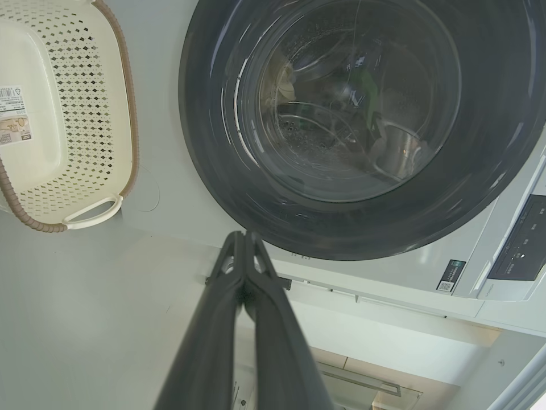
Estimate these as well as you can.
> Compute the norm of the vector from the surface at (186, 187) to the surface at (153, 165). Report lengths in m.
About 0.071 m.
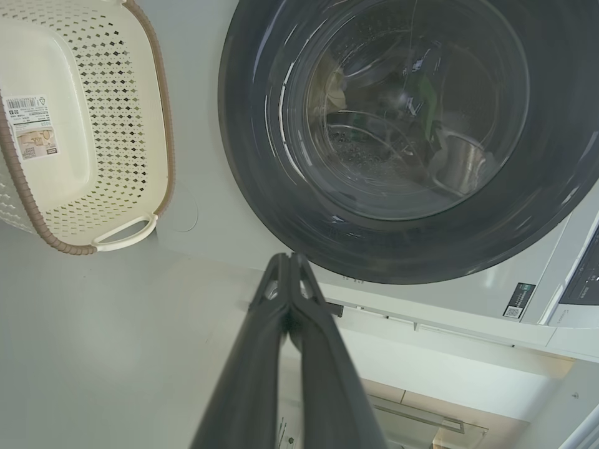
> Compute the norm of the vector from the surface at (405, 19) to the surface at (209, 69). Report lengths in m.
About 0.269 m.
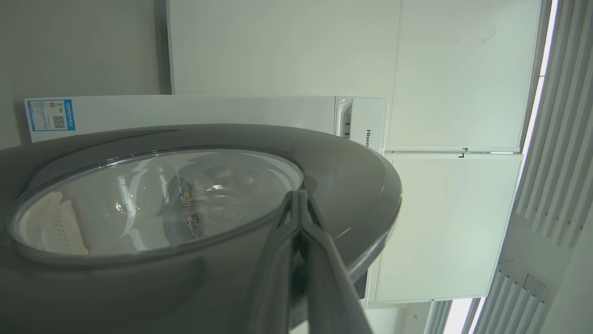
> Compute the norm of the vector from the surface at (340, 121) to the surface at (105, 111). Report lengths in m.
About 0.526 m.
